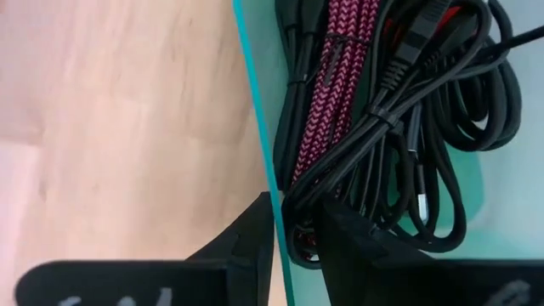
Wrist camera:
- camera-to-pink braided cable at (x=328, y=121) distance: 10.9 centimeters.
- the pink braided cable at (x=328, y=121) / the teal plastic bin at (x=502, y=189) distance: 10.9 centimeters.
